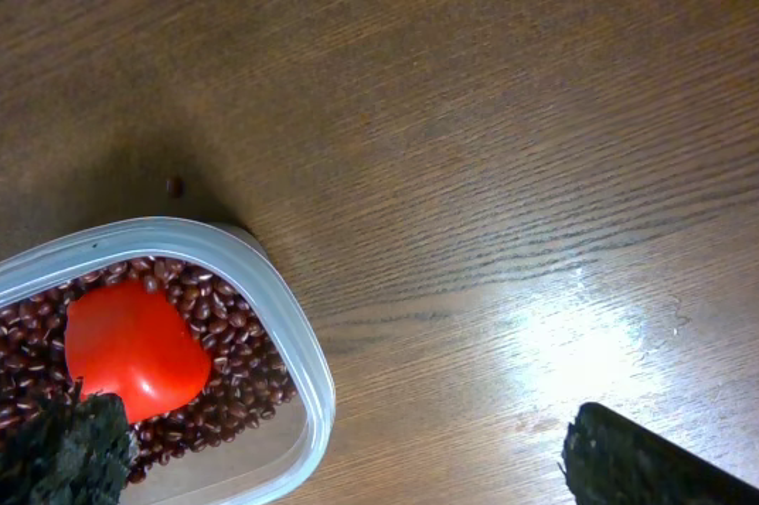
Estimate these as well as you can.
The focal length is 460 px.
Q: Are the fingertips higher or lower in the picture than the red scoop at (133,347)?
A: lower
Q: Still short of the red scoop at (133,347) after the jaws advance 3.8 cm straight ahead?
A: yes
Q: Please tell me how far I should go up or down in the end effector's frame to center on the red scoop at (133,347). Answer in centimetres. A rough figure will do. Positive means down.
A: 3
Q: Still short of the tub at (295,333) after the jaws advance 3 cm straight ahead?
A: yes
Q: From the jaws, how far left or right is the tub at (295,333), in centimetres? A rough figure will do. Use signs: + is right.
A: -2
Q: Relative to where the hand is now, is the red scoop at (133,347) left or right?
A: left
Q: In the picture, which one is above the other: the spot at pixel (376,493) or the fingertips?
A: the fingertips
